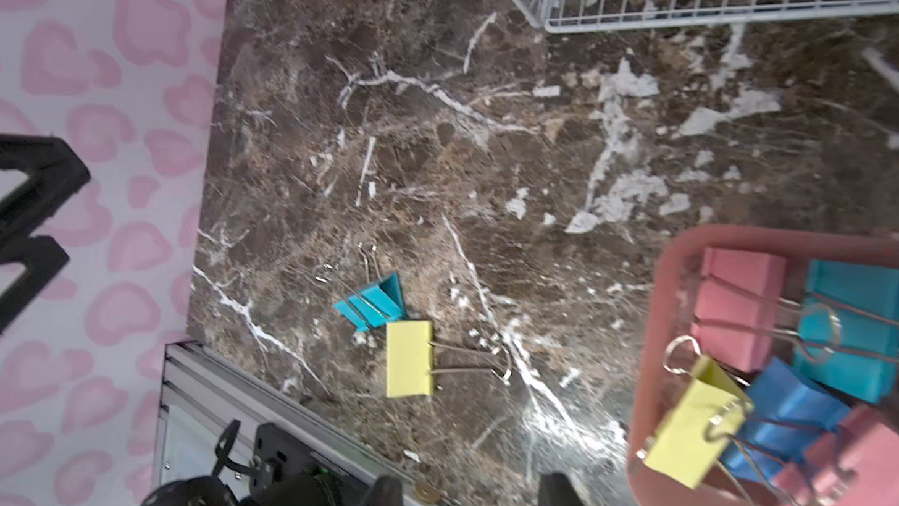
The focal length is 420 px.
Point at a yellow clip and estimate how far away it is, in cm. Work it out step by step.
Position in the image: (680, 453)
Edge pixels: (669, 476), (728, 376)
Size in the image = sqrt((728 - 669)^2 + (476 - 376)^2) = 116 px
Physical size ≈ 5.2 cm
Distance = focal length * physical size / size in the image = 420 * 5.2 / 116 = 18.8 cm
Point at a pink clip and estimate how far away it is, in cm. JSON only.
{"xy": [886, 474], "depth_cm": 15.2}
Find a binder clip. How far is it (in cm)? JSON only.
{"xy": [413, 374], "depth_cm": 30.2}
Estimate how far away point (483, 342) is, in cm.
28.8
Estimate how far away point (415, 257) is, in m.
0.323
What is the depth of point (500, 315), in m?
0.283
